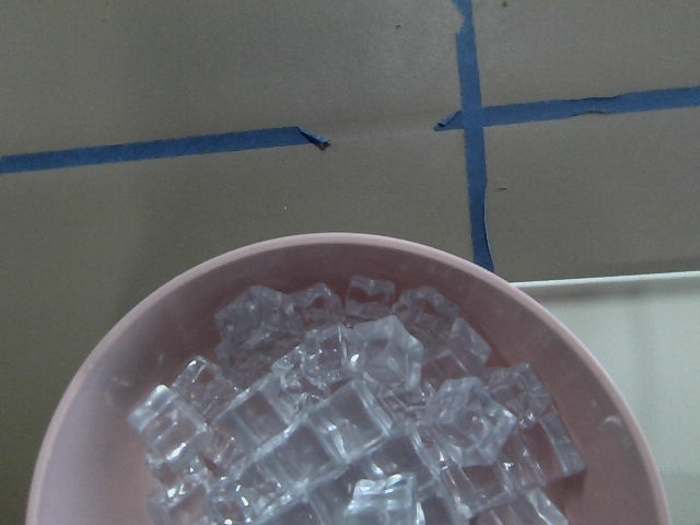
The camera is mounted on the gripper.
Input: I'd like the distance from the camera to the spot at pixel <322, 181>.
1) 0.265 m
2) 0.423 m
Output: 1) 0.265 m
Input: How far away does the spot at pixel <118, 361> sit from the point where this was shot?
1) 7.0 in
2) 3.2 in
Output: 1) 7.0 in
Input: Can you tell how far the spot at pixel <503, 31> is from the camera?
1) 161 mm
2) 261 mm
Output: 2) 261 mm
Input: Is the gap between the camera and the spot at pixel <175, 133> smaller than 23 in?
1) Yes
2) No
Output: 1) Yes
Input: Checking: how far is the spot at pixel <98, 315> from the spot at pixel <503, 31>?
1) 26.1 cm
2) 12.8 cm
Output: 1) 26.1 cm
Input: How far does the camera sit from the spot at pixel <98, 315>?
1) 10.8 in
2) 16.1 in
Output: 1) 10.8 in
